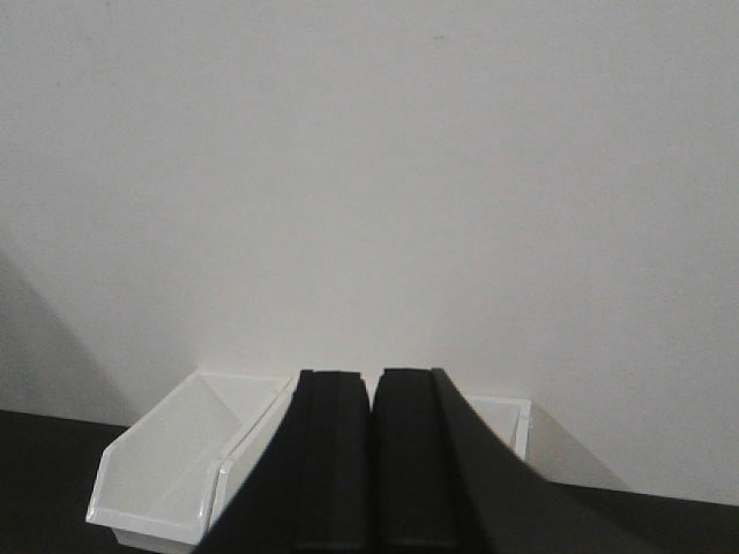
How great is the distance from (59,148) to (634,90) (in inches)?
29.40

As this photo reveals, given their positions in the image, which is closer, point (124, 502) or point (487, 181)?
point (487, 181)

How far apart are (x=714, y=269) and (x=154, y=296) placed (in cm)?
72.6

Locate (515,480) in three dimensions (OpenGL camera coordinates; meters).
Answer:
(0.019, -0.029, -0.077)

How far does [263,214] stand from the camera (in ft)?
2.46

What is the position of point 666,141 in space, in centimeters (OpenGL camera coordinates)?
(29.7, 12.1, -58.0)

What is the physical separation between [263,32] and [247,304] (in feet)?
1.18

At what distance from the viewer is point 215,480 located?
2.097 feet

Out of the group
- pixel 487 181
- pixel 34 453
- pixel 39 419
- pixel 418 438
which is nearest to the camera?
pixel 418 438

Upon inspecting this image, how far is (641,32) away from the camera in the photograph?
1.825 ft

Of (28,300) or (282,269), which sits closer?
(282,269)

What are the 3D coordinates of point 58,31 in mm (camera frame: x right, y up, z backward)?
(-412, 303, -756)

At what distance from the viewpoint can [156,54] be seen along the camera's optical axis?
0.72 metres

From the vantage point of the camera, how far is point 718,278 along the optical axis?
60.6 cm

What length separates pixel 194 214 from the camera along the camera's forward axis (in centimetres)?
78.3

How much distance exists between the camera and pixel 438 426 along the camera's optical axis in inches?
3.76

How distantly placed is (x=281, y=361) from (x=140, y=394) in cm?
27.5

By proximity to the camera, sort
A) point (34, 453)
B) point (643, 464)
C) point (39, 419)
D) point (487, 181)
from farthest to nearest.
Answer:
point (39, 419)
point (34, 453)
point (643, 464)
point (487, 181)

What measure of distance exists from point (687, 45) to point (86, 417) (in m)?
1.02

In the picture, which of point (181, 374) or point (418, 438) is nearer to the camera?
point (418, 438)

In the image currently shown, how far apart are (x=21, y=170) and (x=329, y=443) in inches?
36.72

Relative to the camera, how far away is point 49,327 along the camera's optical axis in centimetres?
94.0

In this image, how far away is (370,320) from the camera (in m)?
0.75
